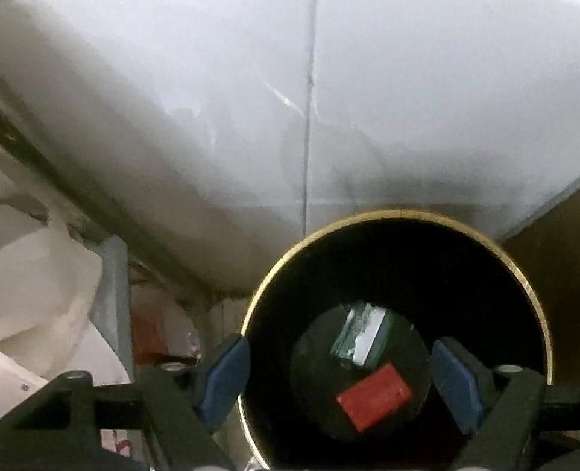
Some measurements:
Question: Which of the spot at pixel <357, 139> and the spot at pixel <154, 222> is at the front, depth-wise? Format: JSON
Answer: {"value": "spot at pixel <357, 139>"}

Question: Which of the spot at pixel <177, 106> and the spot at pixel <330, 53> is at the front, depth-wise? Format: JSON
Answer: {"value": "spot at pixel <330, 53>"}

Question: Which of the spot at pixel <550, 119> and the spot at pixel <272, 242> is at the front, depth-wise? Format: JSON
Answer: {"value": "spot at pixel <550, 119>"}

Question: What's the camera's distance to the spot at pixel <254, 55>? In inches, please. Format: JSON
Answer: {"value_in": 6.8}

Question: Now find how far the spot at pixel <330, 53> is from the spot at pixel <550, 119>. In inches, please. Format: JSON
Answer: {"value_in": 5.0}

